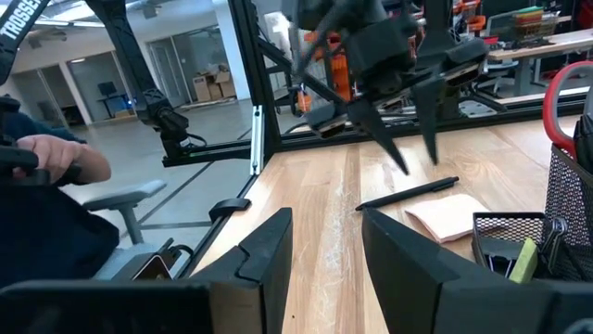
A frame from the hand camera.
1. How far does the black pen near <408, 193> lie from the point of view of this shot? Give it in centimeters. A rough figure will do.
38 cm
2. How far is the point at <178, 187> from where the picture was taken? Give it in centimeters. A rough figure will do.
279 cm
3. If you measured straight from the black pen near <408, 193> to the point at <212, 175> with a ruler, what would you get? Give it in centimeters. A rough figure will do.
278 cm
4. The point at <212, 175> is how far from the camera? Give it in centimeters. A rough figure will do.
298 cm
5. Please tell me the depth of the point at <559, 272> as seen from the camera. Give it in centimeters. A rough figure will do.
20 cm
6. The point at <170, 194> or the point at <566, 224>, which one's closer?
The point at <566, 224>
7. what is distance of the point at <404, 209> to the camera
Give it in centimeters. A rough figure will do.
36 cm
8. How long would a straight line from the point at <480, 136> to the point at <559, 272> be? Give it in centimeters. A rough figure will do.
37 cm
